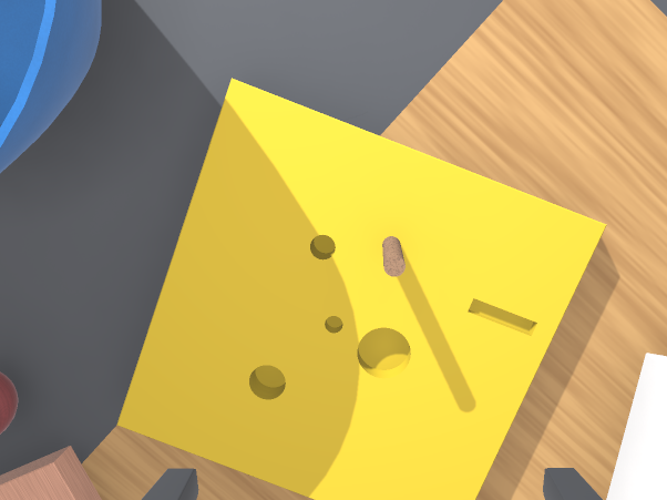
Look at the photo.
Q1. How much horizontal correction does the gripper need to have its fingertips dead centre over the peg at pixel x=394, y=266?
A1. 40 millimeters

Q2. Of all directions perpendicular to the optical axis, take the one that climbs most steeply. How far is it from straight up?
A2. 78°

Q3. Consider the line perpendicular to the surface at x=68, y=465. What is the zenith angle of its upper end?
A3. 90°

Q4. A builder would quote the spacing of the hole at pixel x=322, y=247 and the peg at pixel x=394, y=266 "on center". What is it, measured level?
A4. 29 millimeters

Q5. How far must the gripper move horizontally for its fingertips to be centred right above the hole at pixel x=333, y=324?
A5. 17 millimeters

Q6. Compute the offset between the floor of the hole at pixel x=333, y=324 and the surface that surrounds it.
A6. 7 millimeters

